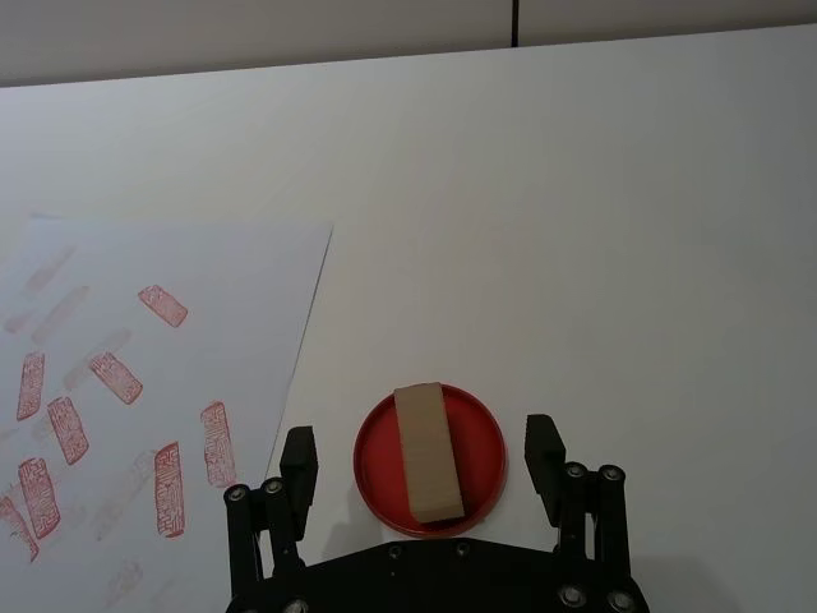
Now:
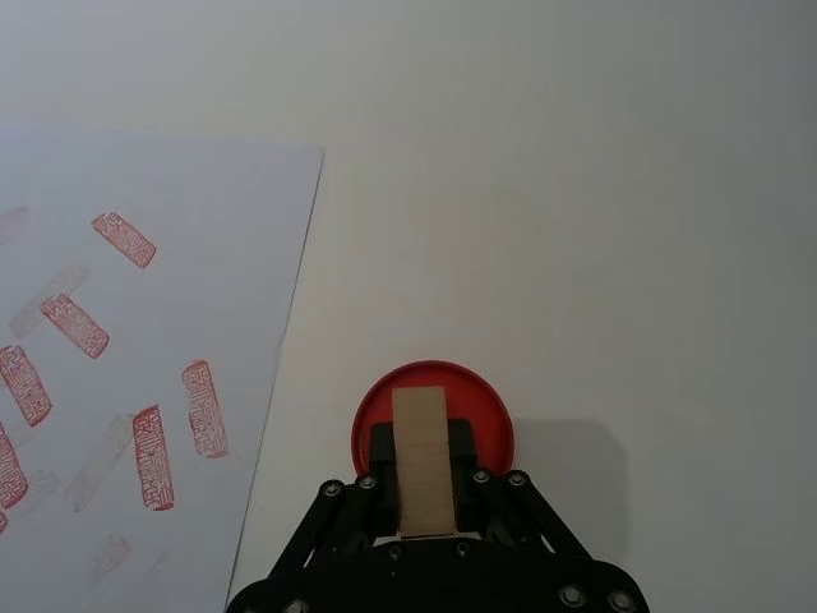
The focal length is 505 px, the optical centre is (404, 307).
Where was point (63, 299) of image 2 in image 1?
[108, 357]
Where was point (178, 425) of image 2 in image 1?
[194, 459]
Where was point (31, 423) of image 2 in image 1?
[69, 462]
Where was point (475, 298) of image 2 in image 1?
[462, 337]
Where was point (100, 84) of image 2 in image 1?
[155, 190]
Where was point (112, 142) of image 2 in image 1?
[160, 232]
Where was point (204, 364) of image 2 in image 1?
[221, 405]
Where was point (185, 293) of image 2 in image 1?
[209, 346]
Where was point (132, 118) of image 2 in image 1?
[177, 212]
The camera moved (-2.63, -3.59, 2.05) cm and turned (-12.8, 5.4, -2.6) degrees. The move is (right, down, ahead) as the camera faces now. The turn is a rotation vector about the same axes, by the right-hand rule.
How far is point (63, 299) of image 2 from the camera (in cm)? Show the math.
Same point in image 1: (108, 357)
Lens distortion: small
Corrected for the turn = (108, 357) rotated by (12.8, -5.4, 2.6) degrees = (38, 228)
Shift in y = 228 - 299 = -71 px
Pixels from centre = 228 - 307 = -79 px
Depth = (focal length * move down - pixels from centre * move ahead) / shift = (505 * (-3.59) - (-79) * 2.05) / (-71) = (-1812.95 - (-161.95)) / (-71) = -1651 / (-71) = 23.3 cm
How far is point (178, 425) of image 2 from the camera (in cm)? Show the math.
Same point in image 1: (194, 459)
Lens distortion: small
Corrected for the turn = (194, 459) rotated by (12.8, -5.4, 2.6) degrees = (141, 335)
Shift in y = 335 - 425 = -90 px
Pixels from centre = 335 - 307 = 28 px
Depth = (focal length * move down - pixels from centre * move ahead) / shift = (505 * (-3.59) - 28 * 2.05) / (-90) = (-1812.95 - 57.4) / (-90) = -1870.35 / (-90) = 20.8 cm
